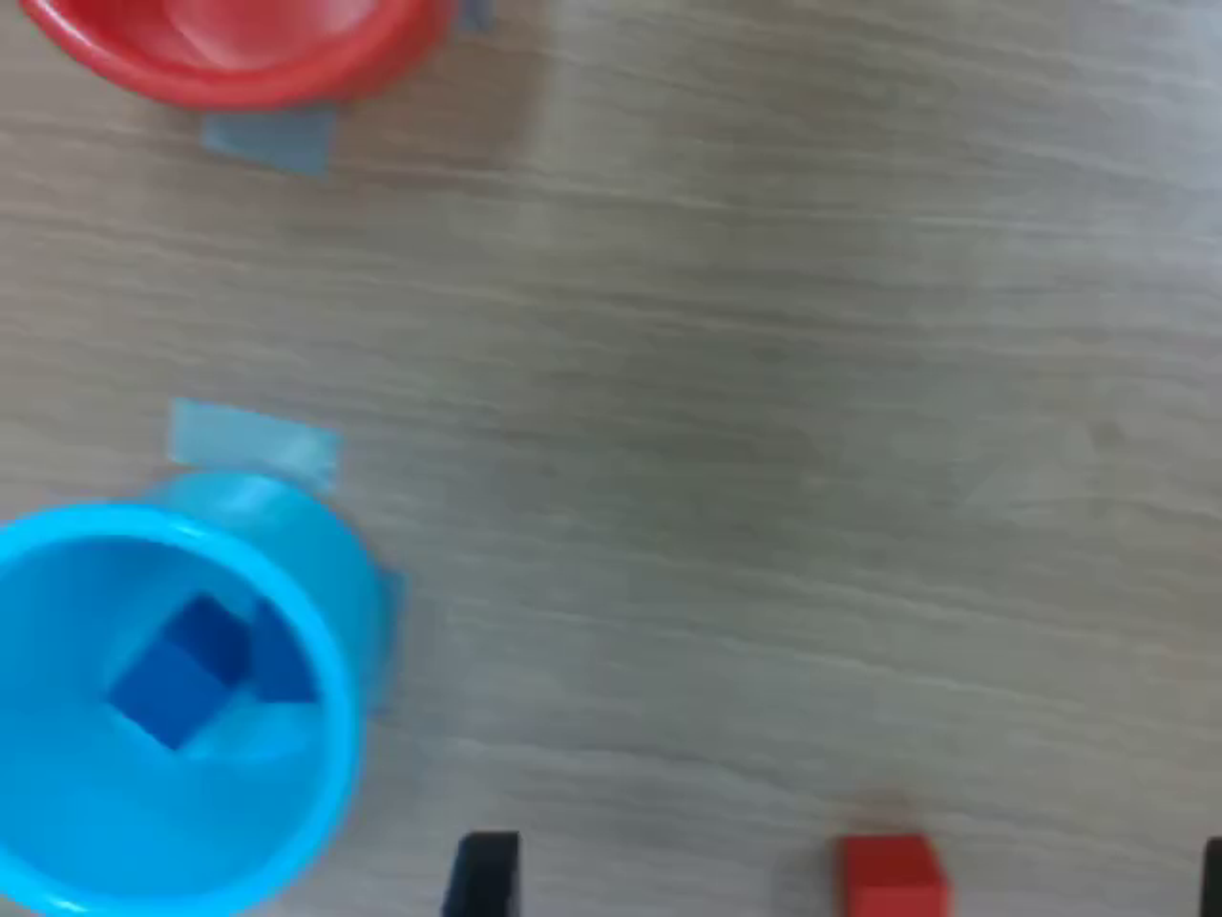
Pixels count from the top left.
Prompt: Verify: width of the blue cube located at (180, 682) > 1 cm?
Response: yes

Prompt: Can you tell how far the blue cube located at (180, 682) is from the camera? In cm, please. Tell me briefly.
Response: The range from the camera to the blue cube located at (180, 682) is 29.4 cm.

Prompt: Depth of the red cup from the viewer? In cm, please. Tell me briefly.
Response: The red cup is at a depth of 22.5 cm.

Prompt: How far back from the lens is the red cube located at (892, 877)? In cm, please. Tell me briefly.
Response: The camera is separated from the red cube located at (892, 877) by 31.8 cm.

